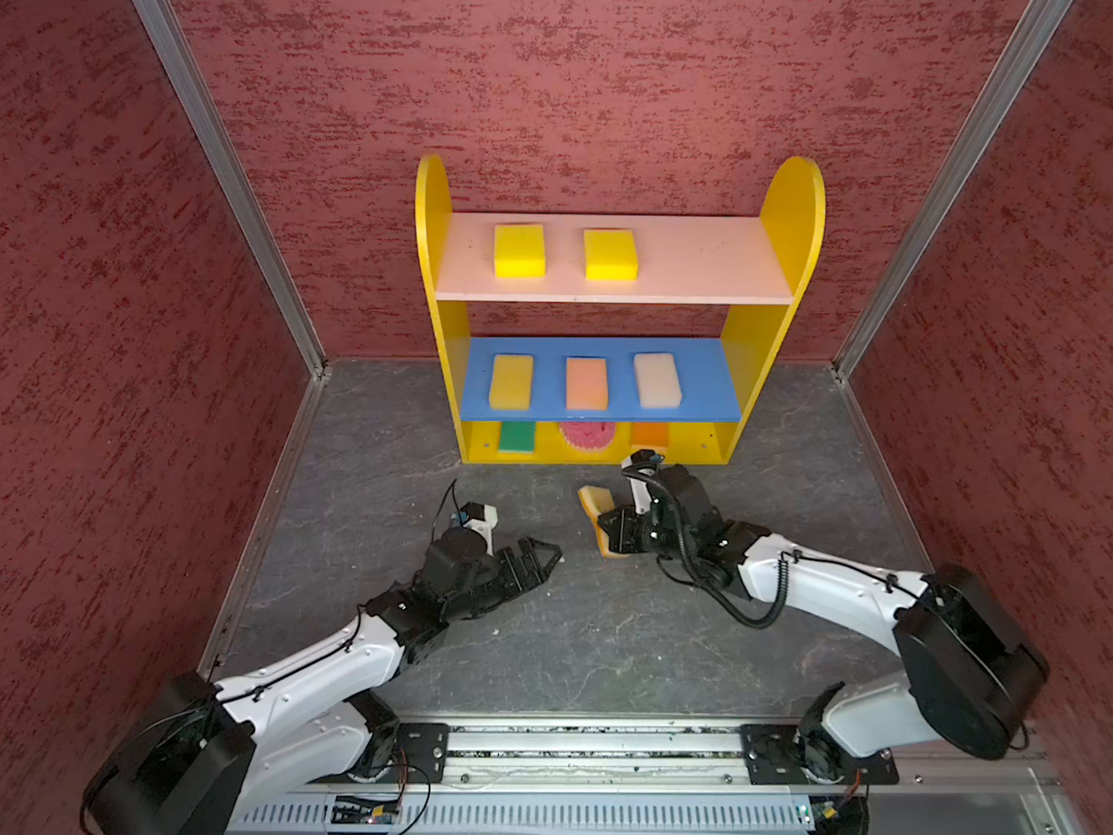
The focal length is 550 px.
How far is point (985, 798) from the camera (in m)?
0.77
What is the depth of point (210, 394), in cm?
89.1
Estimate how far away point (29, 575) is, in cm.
58.6
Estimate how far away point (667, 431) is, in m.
1.10
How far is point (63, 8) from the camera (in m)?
0.64
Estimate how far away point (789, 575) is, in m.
0.55
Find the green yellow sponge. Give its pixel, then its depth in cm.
(516, 436), 107.1 cm
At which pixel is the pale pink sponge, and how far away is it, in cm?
(658, 378), 99.1 cm
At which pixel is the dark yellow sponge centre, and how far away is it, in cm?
(511, 385), 98.0 cm
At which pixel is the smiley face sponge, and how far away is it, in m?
(583, 436), 1.048 m
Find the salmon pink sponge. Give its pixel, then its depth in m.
(587, 378), 0.983 m
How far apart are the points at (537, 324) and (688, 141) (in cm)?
46.4
